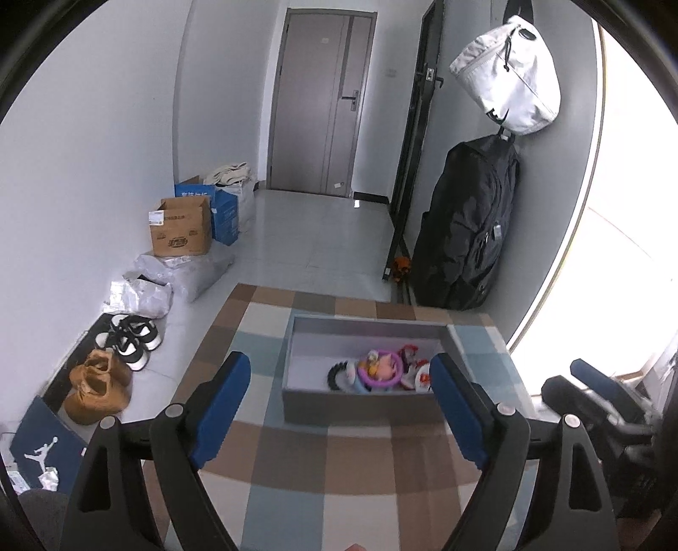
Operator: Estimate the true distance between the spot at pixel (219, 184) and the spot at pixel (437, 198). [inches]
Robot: roughly 46.2 inches
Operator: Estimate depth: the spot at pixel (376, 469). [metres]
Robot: That's 0.197 metres.
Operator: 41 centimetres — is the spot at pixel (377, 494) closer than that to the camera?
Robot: yes
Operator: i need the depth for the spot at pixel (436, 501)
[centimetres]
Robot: The camera is 16.7 centimetres from the spot at pixel (436, 501).
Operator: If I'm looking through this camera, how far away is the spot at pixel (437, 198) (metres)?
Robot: I'd say 0.592 metres.
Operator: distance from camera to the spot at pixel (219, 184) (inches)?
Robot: That's 49.4 inches.
